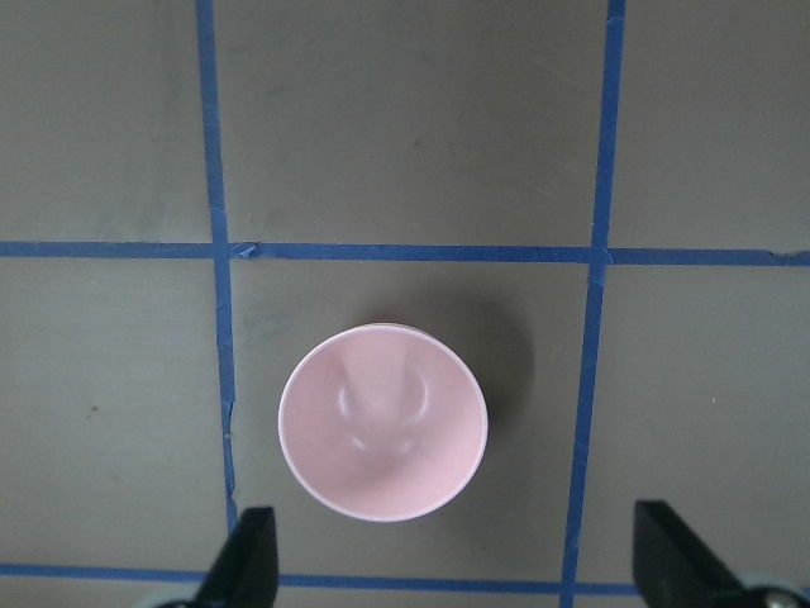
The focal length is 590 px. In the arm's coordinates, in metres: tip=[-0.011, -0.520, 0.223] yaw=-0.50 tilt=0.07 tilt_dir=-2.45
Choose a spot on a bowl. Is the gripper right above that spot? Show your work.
Bowl: pixel (384, 411)
Going straight down, the gripper lands at: (438, 352)
Error right in the picture ~ -0.036 m
Error up in the picture ~ -0.047 m
Picture right, in the arm's axes = (cos(yaw), sin(yaw)) = (cos(-0.50), sin(-0.50)) = (0.878, -0.479)
Picture up, in the arm's axes = (-sin(yaw), cos(yaw)) = (0.479, 0.878)
Move = error right * picture right + error up * picture up = -0.036 * (0.878, -0.479) + (-0.047) * (0.479, 0.878) = (-0.054, -0.024) m
New position = tip + move = (-0.011, -0.520) + (-0.054, -0.024) = (-0.065, -0.544) m
Length of the move = sqrt((-0.054)**2 + (-0.024)**2) = 0.059 m
Lined up (within 0.02 m)? 0.059 >= 0.02, so no
